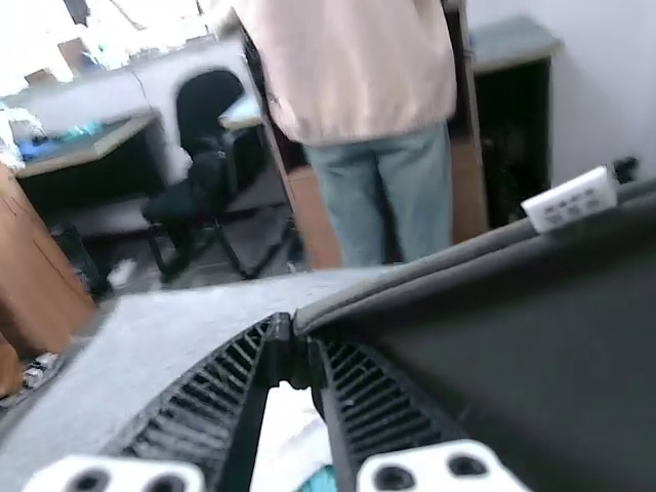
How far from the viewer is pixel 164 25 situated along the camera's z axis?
2.167m

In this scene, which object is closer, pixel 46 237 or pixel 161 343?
pixel 161 343

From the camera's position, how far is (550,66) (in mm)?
1685

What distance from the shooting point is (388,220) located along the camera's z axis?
1.287m

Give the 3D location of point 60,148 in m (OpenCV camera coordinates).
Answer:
(-1.118, -0.407, 2.043)

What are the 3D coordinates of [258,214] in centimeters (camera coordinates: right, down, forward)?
(-31.0, -14.2, 246.1)

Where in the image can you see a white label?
(570, 201)

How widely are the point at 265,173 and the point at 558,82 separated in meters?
1.327

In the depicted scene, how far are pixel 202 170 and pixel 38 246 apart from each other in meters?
0.736

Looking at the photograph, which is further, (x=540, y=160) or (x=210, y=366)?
(x=540, y=160)

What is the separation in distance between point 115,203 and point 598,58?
230.1 cm

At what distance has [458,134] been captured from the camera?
1348 millimetres

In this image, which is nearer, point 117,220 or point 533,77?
point 533,77

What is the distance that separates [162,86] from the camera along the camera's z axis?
7.424 feet

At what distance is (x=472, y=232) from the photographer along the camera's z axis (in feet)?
4.680

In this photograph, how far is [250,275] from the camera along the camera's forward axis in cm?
200.5

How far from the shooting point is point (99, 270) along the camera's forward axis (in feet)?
7.690

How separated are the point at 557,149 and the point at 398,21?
3.792 ft
